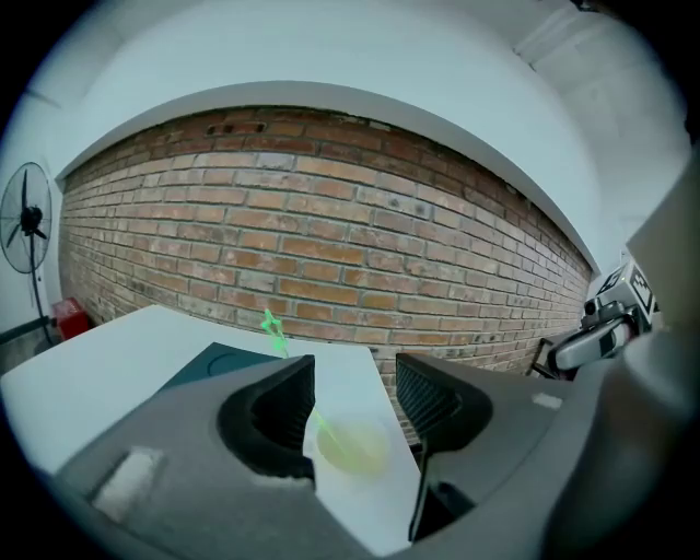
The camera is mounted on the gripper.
Taking 100 centimetres as the threshold, is point (397, 288) beyond it from the camera? No
Point (445, 290) and point (244, 319): which of them is farther from the lens? Point (445, 290)
How far does point (445, 290) sit from point (244, 319)? A rough figure will do. Don't use digits. Sixty-five centimetres
How far back from the lens is point (342, 231)? A rough figure will do. Don't use digits. Forty-four centimetres
